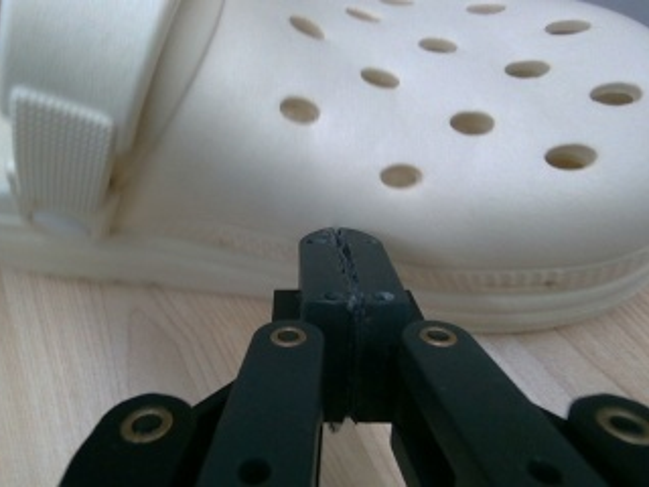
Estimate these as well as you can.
point (x=435, y=281) camera distance: 117 mm
d(point (x=566, y=396), point (x=222, y=65)): 140 mm
closer to camera (point (x=339, y=210) vs point (x=566, y=396)): point (x=339, y=210)
point (x=254, y=116) or point (x=327, y=445) farther away: point (x=327, y=445)
line length point (x=629, y=350) to point (x=435, y=281): 73 mm
